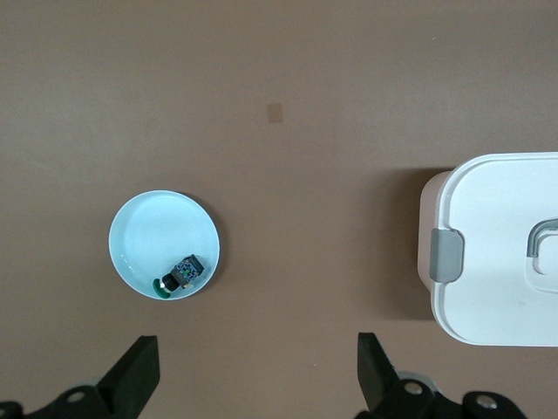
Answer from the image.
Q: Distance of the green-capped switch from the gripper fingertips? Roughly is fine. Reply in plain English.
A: That's about 41 cm.
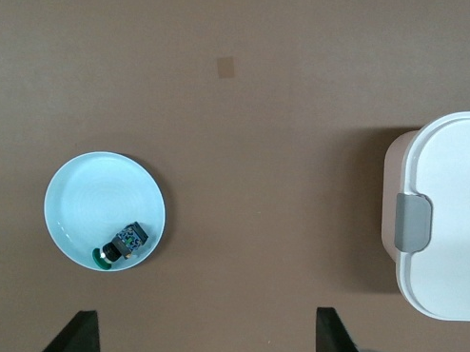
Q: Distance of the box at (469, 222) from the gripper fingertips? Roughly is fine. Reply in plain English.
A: That's about 36 cm.
